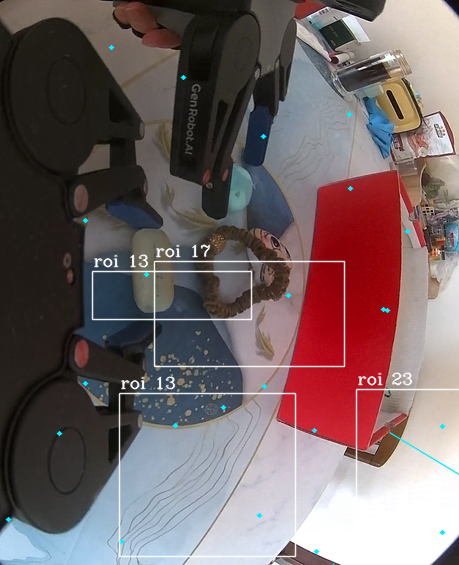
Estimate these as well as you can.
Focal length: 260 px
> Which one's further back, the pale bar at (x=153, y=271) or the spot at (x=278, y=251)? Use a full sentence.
Seen from the camera, of the pale bar at (x=153, y=271) and the spot at (x=278, y=251) the further one is the spot at (x=278, y=251).
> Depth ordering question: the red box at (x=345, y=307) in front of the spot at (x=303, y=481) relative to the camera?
yes
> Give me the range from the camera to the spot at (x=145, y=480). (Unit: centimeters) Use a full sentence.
The spot at (x=145, y=480) has a depth from the camera of 15.5 cm.
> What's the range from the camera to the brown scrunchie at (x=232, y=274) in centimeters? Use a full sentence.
As far as I can tell, the brown scrunchie at (x=232, y=274) is 21.3 cm from the camera.
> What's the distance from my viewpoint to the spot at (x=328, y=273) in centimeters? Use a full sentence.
The range from the camera to the spot at (x=328, y=273) is 25.7 cm.
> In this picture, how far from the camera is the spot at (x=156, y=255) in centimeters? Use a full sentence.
The z-distance from the camera to the spot at (x=156, y=255) is 15.5 cm.
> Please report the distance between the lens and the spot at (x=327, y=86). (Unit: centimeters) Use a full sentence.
The spot at (x=327, y=86) has a depth from the camera of 37.7 cm.
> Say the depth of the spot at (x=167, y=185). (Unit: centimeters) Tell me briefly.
The spot at (x=167, y=185) is at a depth of 17.8 cm.
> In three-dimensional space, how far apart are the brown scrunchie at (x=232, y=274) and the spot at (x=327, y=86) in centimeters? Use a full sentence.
The real-world distance between the brown scrunchie at (x=232, y=274) and the spot at (x=327, y=86) is approximately 44.7 cm.
